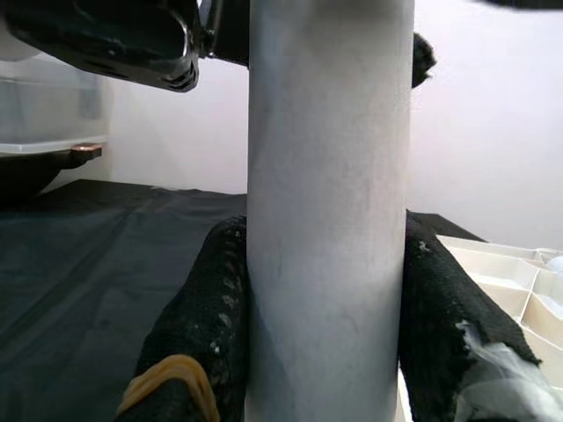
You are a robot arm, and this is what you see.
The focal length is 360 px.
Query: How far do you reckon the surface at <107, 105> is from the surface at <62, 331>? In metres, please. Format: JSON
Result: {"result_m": 0.568}
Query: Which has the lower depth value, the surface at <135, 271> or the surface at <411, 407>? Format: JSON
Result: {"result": "surface at <411, 407>"}
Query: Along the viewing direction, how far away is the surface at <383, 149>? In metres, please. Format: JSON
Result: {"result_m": 0.064}
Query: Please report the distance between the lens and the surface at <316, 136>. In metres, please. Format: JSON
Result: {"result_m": 0.062}
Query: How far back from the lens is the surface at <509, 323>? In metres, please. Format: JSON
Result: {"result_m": 0.057}
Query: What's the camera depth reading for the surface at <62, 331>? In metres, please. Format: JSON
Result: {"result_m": 0.270}
